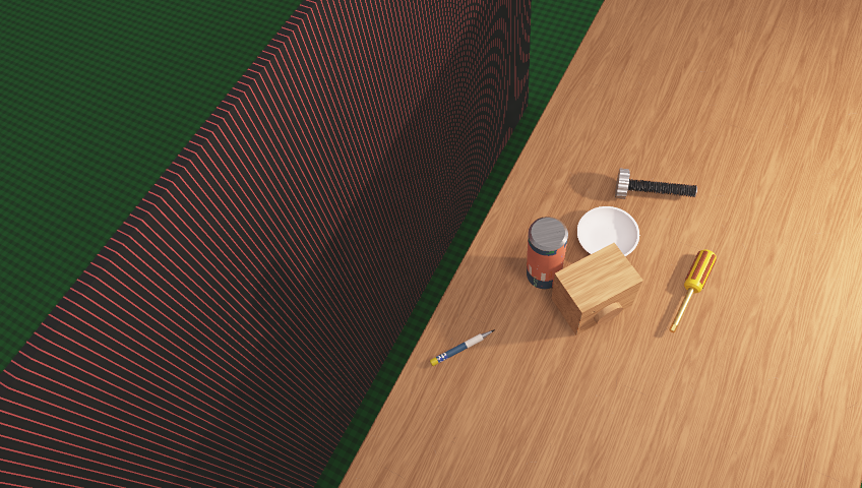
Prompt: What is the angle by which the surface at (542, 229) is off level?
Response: roughly 0°

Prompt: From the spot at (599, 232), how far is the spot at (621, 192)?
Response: roughly 3 inches

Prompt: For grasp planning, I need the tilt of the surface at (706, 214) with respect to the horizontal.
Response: roughly 0°

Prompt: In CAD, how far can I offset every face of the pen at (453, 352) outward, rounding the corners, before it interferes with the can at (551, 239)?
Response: roughly 4 inches

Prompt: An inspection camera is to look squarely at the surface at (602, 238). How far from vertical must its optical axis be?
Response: roughly 0°

